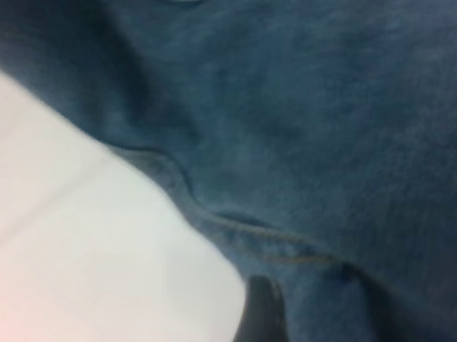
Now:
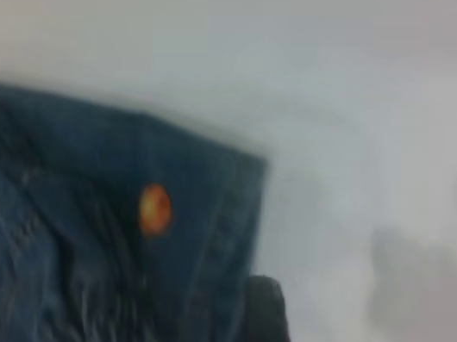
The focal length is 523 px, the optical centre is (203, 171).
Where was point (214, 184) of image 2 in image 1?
out of view
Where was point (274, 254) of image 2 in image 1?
out of view
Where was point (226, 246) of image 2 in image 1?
out of view
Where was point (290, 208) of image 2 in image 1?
out of view
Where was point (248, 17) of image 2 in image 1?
out of view
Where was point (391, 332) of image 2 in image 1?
out of view
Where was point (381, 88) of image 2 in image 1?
out of view
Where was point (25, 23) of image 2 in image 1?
out of view
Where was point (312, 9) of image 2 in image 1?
out of view
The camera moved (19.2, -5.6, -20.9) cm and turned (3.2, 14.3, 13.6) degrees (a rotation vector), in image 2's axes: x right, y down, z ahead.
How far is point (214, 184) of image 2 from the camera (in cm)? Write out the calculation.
In image 1: out of view, so can't triangulate
Depth by eye: about 30.4 cm
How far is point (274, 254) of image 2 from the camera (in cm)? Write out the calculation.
In image 1: out of view, so can't triangulate
Depth by eye: about 30.5 cm
